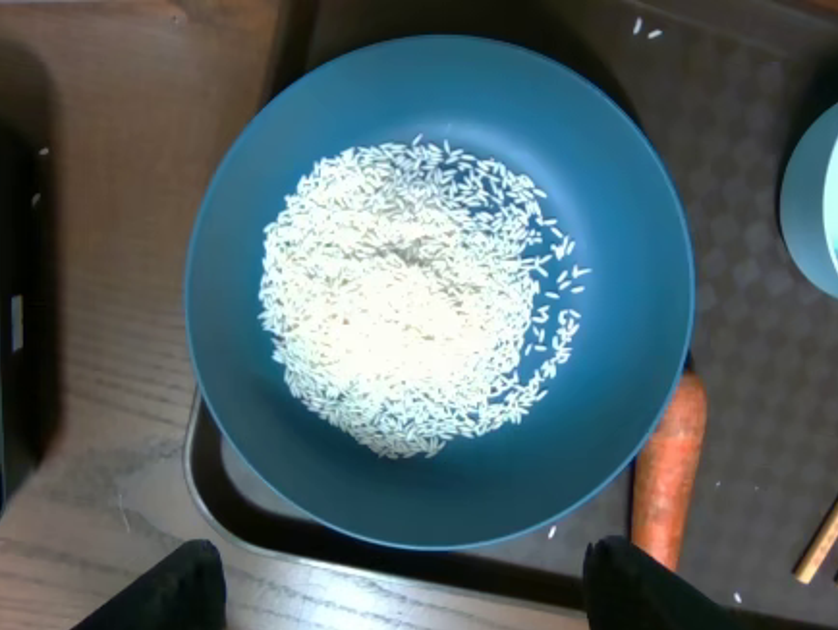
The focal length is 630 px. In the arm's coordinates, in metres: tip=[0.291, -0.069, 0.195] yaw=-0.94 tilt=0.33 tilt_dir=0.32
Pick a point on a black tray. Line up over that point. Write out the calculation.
Black tray: pixel (725, 84)
Spot straight below the gripper: (360, 359)
Error right in the image ≈ 0.167 m
Error up in the image ≈ 0.129 m
Image right, in the arm's axes = (cos(yaw), sin(yaw)) = (cos(-0.94), sin(-0.94)) = (0.590, -0.808)
Image up, in the arm's axes = (-sin(yaw), cos(yaw)) = (0.808, 0.590)
Move = error right * image right + error up * image up = 0.167 * (0.590, -0.808) + 0.129 * (0.808, 0.590) = (0.203, -0.059) m
Target = tip + move = (0.291, -0.069) + (0.203, -0.059) = (0.494, -0.128) m
Length of the move = sqrt(0.203^2 + (-0.059)^2) = 0.211 m
Lined up before moving (within 0.02 m)? 0.211 >= 0.02, so no
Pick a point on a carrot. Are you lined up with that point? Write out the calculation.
Carrot: pixel (665, 470)
Spot straight below the gripper: (360, 359)
Error right in the image ≈ 0.142 m
Error up in the image ≈ -0.049 m
Image right, in the arm's axes = (cos(yaw), sin(yaw)) = (cos(-0.94), sin(-0.94)) = (0.590, -0.808)
Image up, in the arm's axes = (-sin(yaw), cos(yaw)) = (0.808, 0.590)
Move = error right * image right + error up * image up = 0.142 * (0.590, -0.808) + (-0.049) * (0.808, 0.590) = (0.044, -0.144) m
Target = tip + move = (0.291, -0.069) + (0.044, -0.144) = (0.335, -0.213) m
Length of the move = sqrt(0.044^2 + (-0.144)^2) = 0.151 m
Lined up (within 0.02 m)? 0.151 >= 0.02, so no
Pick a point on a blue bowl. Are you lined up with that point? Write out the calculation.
Blue bowl: pixel (468, 89)
Spot straight below the gripper: (360, 359)
Error right in the image ≈ 0.044 m
Error up in the image ≈ 0.116 m
Image right, in the arm's axes = (cos(yaw), sin(yaw)) = (cos(-0.94), sin(-0.94)) = (0.590, -0.808)
Image up, in the arm's axes = (-sin(yaw), cos(yaw)) = (0.808, 0.590)
Move = error right * image right + error up * image up = 0.044 * (0.590, -0.808) + 0.116 * (0.808, 0.590) = (0.120, 0.033) m
Target = tip + move = (0.291, -0.069) + (0.120, 0.033) = (0.411, -0.036) m
Length of the move = sqrt(0.120^2 + 0.033^2) = 0.124 m
Lined up (within 0.02 m)? 0.124 >= 0.02, so no
